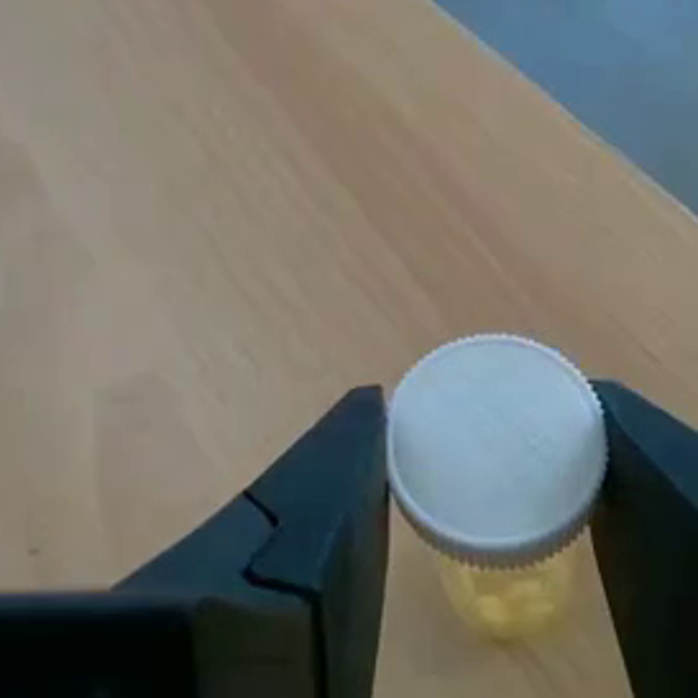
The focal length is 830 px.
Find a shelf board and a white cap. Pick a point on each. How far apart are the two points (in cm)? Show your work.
Shelf board: at (93, 200), depth ≈ 20.7 cm
White cap: at (497, 487), depth ≈ 9.1 cm
Offset in the image plane ≈ 9.9 cm
Depth offset = 20.7 - 9.1 = 11.6 cm
Total distance = √(offset in the image plane² + depth offset²) = √(9.9² + 11.6²) = 15.3 cm
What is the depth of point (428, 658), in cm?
14.1
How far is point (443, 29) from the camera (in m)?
0.223
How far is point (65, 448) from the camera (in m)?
0.172
